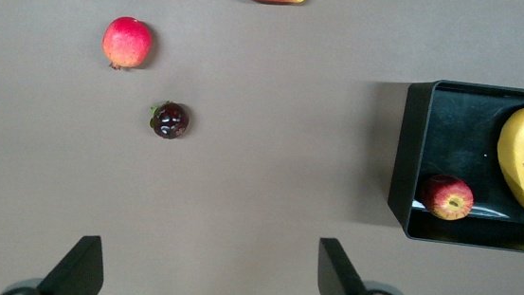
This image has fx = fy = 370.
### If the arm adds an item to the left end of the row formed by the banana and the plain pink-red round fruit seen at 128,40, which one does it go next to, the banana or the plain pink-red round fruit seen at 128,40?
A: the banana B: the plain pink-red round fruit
B

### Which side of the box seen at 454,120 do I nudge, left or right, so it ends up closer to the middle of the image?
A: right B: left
A

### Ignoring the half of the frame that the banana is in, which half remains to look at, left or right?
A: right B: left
B

